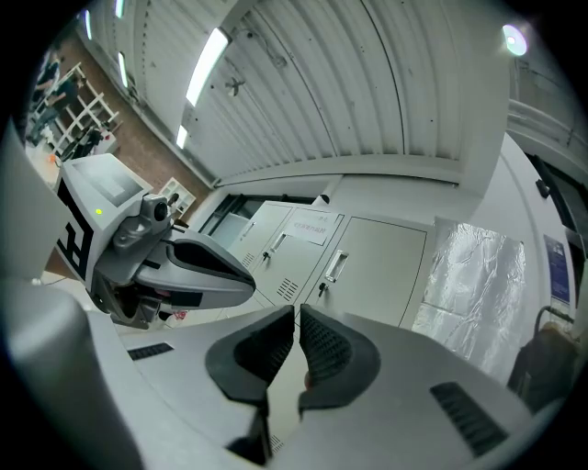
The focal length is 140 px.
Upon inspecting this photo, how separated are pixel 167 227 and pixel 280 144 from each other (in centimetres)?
211.1

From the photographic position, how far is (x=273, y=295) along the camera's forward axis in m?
0.487

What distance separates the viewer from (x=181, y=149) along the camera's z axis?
3.212 metres

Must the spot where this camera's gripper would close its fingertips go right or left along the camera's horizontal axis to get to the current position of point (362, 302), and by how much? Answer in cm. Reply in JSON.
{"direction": "right", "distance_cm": 18.9}

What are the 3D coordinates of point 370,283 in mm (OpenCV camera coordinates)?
(212, 136, 357)

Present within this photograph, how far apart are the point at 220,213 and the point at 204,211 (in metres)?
0.648

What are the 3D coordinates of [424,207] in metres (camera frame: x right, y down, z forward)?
(0.956, -0.206, 0.812)

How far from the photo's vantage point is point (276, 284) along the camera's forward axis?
50.9 centimetres

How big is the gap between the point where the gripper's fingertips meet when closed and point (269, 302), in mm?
425

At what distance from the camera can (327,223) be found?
552 mm

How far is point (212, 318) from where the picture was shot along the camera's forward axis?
562mm

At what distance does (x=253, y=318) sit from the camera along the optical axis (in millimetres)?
79

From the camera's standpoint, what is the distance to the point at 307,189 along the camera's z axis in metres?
1.864

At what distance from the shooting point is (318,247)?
51.1cm

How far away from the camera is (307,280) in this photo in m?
0.458

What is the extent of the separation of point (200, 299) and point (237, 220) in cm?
296.9

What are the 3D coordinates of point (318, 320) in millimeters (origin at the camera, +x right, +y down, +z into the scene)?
(14, 54, 80)

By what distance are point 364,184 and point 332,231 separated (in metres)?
1.017

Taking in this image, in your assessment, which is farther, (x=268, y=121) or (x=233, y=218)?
(x=233, y=218)

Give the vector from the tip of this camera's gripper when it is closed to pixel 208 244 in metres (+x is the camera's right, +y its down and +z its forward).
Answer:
(-0.093, -0.043, 0.037)

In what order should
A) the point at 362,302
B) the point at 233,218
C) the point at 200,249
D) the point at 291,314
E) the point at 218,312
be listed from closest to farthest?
the point at 291,314 < the point at 200,249 < the point at 362,302 < the point at 218,312 < the point at 233,218

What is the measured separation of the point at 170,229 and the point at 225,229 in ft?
10.141

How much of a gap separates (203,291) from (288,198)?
227.4 cm

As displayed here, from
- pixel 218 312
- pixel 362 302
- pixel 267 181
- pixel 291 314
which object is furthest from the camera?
pixel 267 181

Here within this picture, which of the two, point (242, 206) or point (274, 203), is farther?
point (242, 206)

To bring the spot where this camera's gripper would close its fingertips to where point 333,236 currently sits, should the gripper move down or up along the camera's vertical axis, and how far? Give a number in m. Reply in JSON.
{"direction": "up", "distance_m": 0.049}
